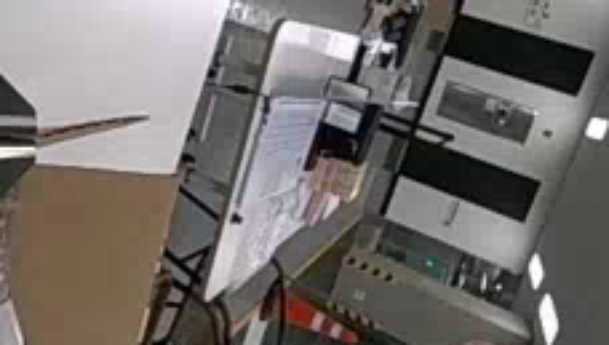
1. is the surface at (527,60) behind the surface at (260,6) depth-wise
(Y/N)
Y.
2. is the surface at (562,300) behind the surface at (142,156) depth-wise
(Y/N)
Y.
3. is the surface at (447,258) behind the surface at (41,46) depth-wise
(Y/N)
Y.
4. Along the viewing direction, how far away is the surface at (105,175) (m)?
0.50 meters.
